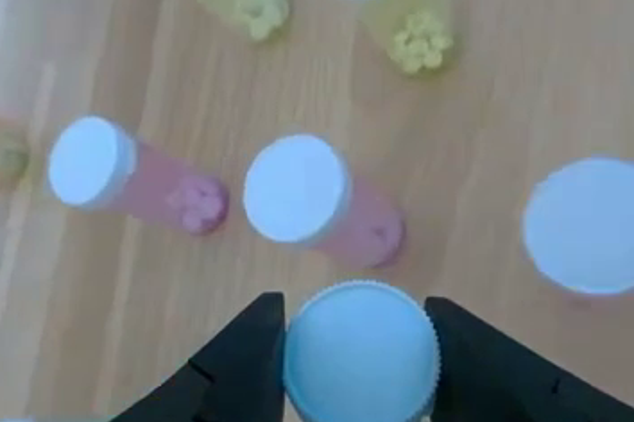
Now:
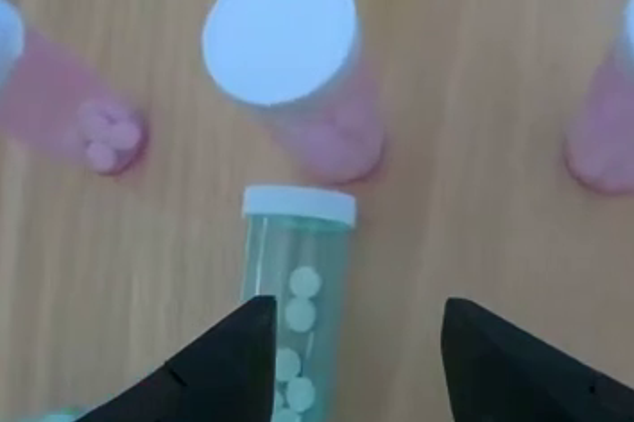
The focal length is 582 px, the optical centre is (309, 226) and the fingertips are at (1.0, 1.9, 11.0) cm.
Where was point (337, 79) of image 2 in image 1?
[332, 222]
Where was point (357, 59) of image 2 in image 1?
[348, 206]
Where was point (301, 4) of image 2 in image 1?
[308, 171]
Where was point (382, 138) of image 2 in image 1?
[401, 232]
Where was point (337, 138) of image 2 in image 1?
[362, 237]
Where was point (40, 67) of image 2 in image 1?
[147, 172]
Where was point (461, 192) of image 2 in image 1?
[461, 279]
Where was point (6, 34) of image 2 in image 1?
[124, 158]
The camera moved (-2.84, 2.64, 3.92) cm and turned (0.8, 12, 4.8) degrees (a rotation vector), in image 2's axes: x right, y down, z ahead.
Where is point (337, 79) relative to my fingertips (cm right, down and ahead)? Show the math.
Same point in image 1: (332, 222)
Lens distortion: small
Corrected for the turn = (332, 222) rotated by (-0.8, -12, -4.8) degrees = (209, 233)
Disparity in y = 233 - 79 = 154 px
Pixels from centre = 233 - 226 = 7 px
Depth = (focal length * move down - pixels from centre * move ahead) / disparity = (582 * 2.64 - 7 * 3.92) / 154 = (1536.48 - 27.44) / 154 = 1509.04 / 154 = 9.8 cm
Right of the camera = (x - centre x) * depth / focal length = (337 - 309) * 9.8 / 582 = 0.5 cm
Down from the camera = (y - centre y) * depth / focal length = (79 - 226) * 9.8 / 582 = -2.5 cm
From the fingertips = (right, down, depth) - fingertips = (0.5, -2.5, 9.8) - (1.0, 1.9, 11.0) = (-0.5, -4.4, -1.2) cm
Would closing now pinch that exact spot? no
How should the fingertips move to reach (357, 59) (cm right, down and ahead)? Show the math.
Same point in image 1: (348, 206)
Lens distortion: small
Corrected for the turn = (348, 206) rotated by (-0.8, -12, -4.8) degrees = (224, 216)
Disparity in y = 216 - 59 = 157 px
Pixels from centre = 216 - 226 = -10 px
Depth = (focal length * move down - pixels from centre * move ahead) / disparity = (582 * 2.64 - (-10) * 3.92) / 157 = (1536.48 - (-39.2)) / 157 = 1575.68 / 157 = 10.0 cm
Right of the camera = (x - centre x) * depth / focal length = (357 - 309) * 10.0 / 582 = 0.8 cm
Down from the camera = (y - centre y) * depth / focal length = (59 - 226) * 10.0 / 582 = -2.9 cm
From the fingertips = (right, down, depth) - fingertips = (0.8, -2.9, 10.0) - (1.0, 1.9, 11.0) = (-0.2, -4.8, -1.0) cm
Would closing now pinch that exact spot? no
